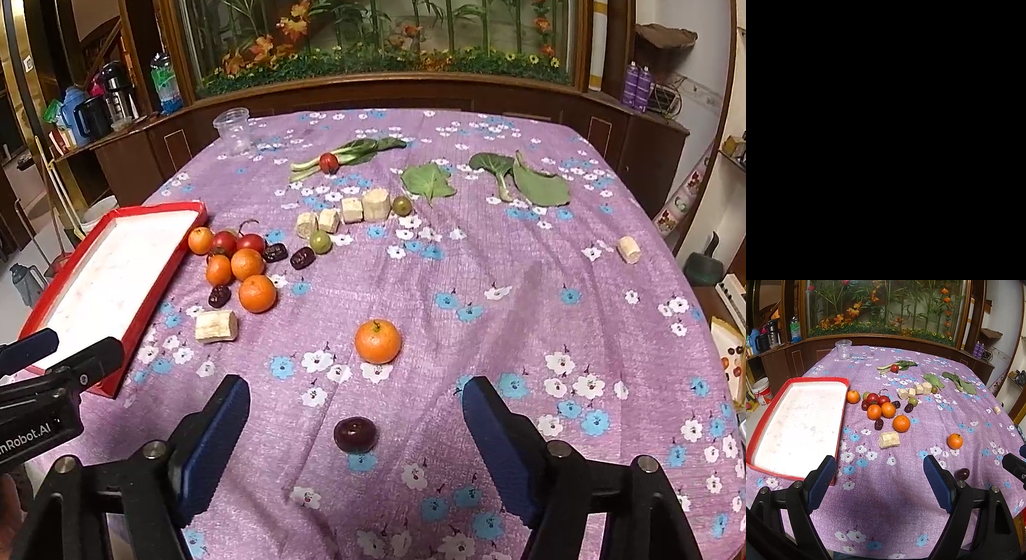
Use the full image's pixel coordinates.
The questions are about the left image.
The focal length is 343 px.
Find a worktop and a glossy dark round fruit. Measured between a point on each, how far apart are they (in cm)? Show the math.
Worktop: at (540, 263), depth ≈ 33.4 cm
Glossy dark round fruit: at (354, 433), depth ≈ 21.1 cm
Gap in the image plane ≈ 23.6 cm
Depth gap = 33.4 - 21.1 = 12.3 cm
Distance = √(gap in the image plane² + depth gap²) = √(23.6² + 12.3²) = 26.6 cm
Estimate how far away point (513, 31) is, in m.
1.044
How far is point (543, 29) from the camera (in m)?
0.997
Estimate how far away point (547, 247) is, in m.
0.349
